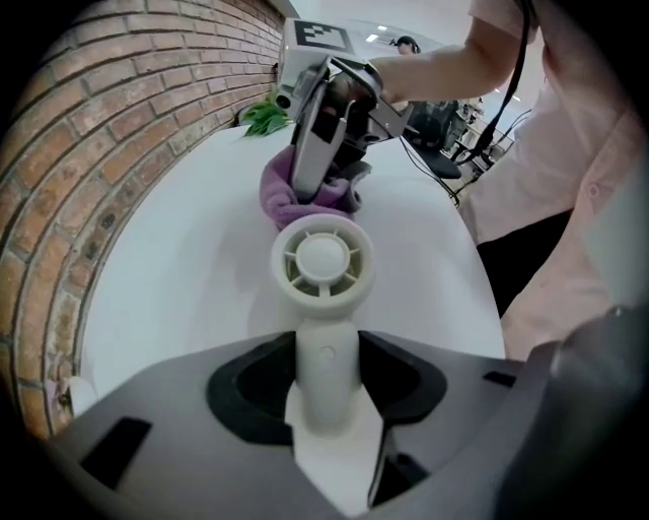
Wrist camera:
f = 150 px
[INFO] deeper object, the surface at (200, 184) vs the stem near (325, 377): The surface at (200, 184).
[INFO] camera range to the cloth near (279, 198): 0.108 m.
[INFO] the surface at (358, 295) depth estimate: 0.087 m.
[INFO] which farther the surface at (433, 222) vs the surface at (363, 241): The surface at (433, 222).
[INFO] camera depth of the surface at (254, 225): 0.163 m.
